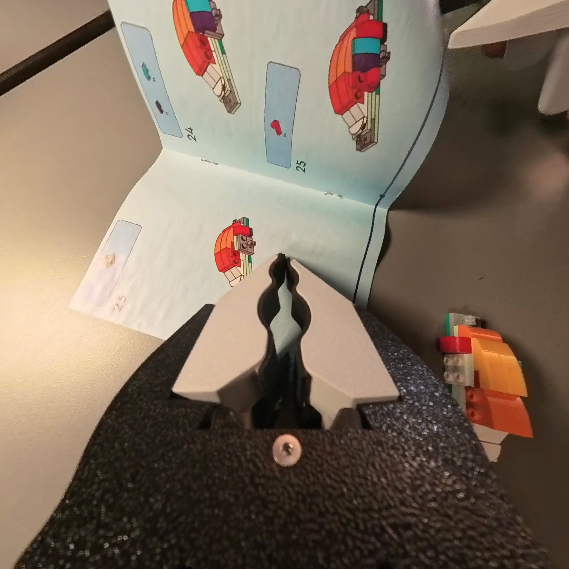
Operator: What's the z-distance of the pale blue instruction booklet seen at (246,191) from the camera?
Robot: 0.170 m
Operator: whats closer to the camera the point at (375,142) or the point at (141,191)
Robot: the point at (375,142)
Operator: Can you tell how far the point at (345,349) is from the camera?
Robot: 0.077 m
Operator: Estimate the camera's range to the point at (558,278).
Robot: 0.156 m
Operator: Please identify which of the point at (563,143) and the point at (166,119) is nearest the camera.
Robot: the point at (166,119)
Operator: Work out how far the point at (486,82) is from the camera's viewpoint.
Robot: 0.209 m
Operator: What's the distance between the point at (558,278) and the pale blue instruction booklet seen at (246,191)?
Robot: 0.216 m
Operator: Quick check: how far is the point at (345,349) from the point at (563,143)?
Robot: 0.267 m
